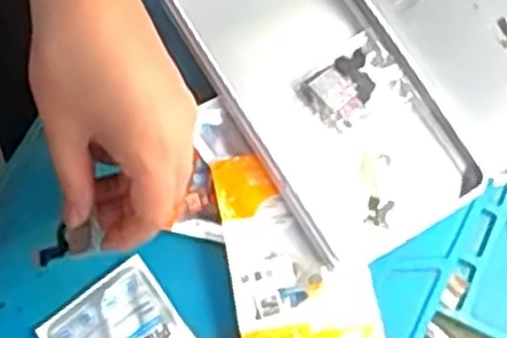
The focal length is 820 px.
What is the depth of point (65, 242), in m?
0.44
